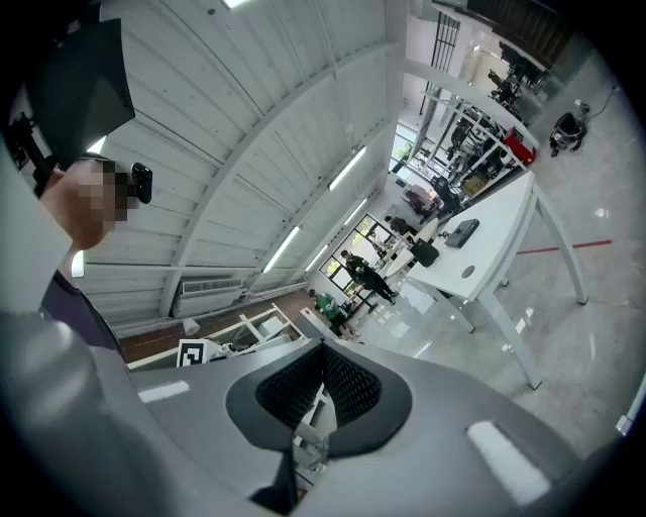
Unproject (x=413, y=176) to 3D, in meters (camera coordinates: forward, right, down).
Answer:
(5.314, 3.741, -3.649)

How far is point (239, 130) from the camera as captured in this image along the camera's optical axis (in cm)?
122.0

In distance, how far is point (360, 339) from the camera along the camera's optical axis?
3.343m

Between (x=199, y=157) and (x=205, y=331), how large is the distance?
2.686m

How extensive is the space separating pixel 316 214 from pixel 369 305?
308.9 centimetres

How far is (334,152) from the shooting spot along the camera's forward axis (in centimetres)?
266.2

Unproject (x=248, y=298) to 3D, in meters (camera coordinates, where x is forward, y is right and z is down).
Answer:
(3.373, -1.752, 0.810)

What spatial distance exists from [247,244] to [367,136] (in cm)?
357.4

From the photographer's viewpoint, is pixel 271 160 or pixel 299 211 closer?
pixel 271 160

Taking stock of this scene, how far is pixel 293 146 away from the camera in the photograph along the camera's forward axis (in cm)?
191.4

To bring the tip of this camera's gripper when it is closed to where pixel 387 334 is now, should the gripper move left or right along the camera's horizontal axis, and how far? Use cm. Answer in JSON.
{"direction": "right", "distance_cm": 114.5}

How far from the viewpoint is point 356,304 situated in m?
5.453

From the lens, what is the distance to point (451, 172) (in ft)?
8.294

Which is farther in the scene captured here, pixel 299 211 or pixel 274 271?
pixel 274 271

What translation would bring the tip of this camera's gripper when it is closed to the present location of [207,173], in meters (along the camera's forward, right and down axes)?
(1.196, -1.264, -1.054)

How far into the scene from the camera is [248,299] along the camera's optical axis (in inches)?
133.36

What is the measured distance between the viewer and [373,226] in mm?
5174

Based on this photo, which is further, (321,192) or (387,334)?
(321,192)

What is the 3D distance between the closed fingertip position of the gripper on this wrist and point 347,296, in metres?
5.513

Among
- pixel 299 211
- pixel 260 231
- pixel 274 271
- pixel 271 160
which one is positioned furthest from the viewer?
pixel 274 271

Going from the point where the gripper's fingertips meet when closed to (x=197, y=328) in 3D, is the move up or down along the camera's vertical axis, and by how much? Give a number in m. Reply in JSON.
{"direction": "down", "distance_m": 0.839}

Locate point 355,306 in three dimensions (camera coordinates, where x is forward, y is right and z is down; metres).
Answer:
(5.460, 1.202, 1.558)

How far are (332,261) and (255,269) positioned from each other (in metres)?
2.873

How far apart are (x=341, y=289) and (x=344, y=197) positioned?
312.4cm

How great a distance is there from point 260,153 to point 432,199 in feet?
20.883

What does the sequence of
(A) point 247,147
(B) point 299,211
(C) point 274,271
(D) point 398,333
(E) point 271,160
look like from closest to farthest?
(A) point 247,147 → (E) point 271,160 → (D) point 398,333 → (B) point 299,211 → (C) point 274,271

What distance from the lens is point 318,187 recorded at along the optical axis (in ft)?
10.268
